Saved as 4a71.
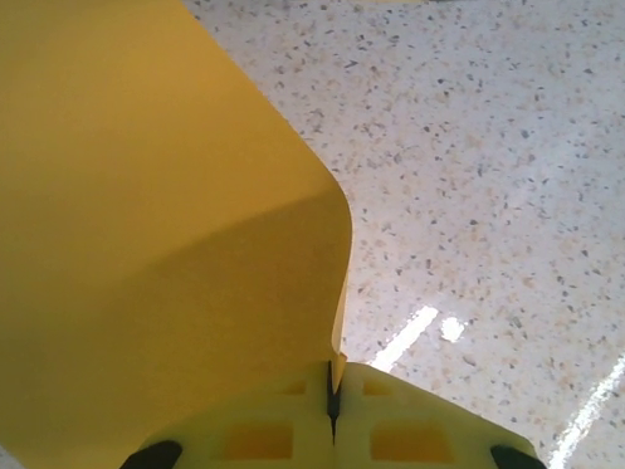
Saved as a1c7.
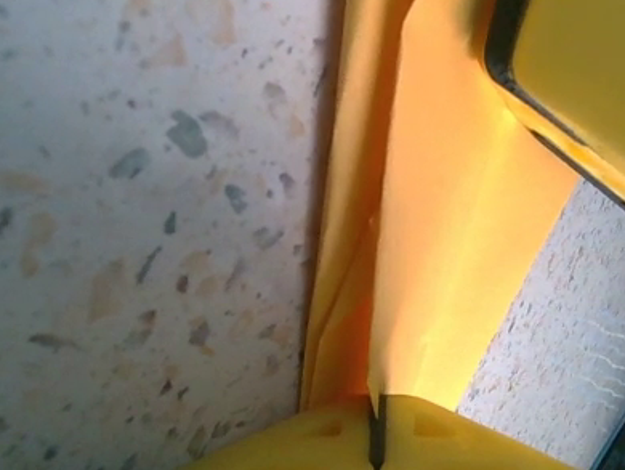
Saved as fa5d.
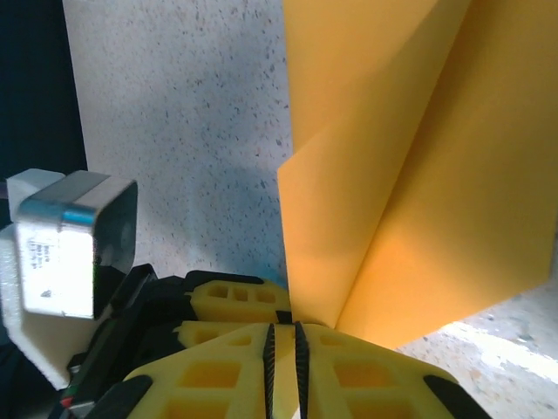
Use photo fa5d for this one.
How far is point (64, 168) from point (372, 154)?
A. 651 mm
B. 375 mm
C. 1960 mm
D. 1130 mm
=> A. 651 mm
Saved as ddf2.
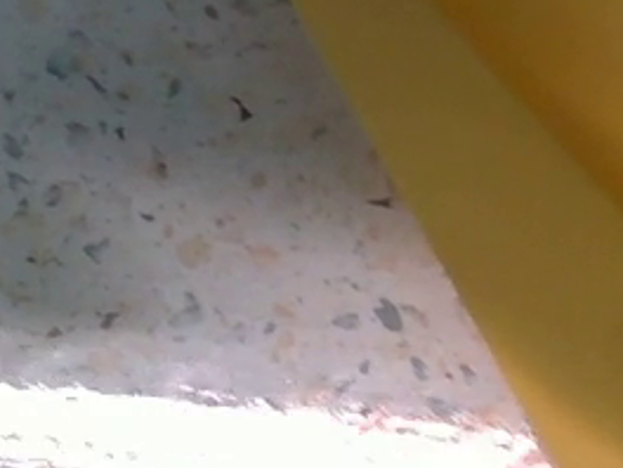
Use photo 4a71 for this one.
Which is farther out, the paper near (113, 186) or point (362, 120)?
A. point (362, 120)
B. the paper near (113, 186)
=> A. point (362, 120)
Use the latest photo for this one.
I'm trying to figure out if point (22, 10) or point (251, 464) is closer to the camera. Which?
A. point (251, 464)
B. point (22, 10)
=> B. point (22, 10)
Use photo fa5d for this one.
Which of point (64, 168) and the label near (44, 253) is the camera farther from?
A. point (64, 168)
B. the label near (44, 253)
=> A. point (64, 168)
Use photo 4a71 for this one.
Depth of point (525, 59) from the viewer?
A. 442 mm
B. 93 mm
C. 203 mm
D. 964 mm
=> C. 203 mm
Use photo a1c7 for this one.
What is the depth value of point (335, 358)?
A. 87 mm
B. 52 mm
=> A. 87 mm
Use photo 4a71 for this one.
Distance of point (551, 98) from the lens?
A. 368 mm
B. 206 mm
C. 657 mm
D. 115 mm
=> B. 206 mm
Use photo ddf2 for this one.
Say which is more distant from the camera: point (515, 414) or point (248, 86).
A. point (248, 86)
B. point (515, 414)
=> B. point (515, 414)
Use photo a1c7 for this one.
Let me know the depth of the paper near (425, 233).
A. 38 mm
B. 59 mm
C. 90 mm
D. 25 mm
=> C. 90 mm
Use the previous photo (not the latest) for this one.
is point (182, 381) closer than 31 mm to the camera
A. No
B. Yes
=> A. No
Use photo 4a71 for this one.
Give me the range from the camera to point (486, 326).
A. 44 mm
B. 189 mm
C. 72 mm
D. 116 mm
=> B. 189 mm
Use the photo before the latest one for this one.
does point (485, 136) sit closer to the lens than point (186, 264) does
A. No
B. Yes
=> B. Yes
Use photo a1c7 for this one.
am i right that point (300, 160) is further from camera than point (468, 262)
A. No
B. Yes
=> A. No
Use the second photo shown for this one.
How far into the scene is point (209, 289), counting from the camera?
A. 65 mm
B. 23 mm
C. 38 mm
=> A. 65 mm
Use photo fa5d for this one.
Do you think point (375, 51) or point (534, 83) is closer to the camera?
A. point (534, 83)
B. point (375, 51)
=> A. point (534, 83)
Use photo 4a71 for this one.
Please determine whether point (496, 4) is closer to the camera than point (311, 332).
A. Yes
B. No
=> B. No
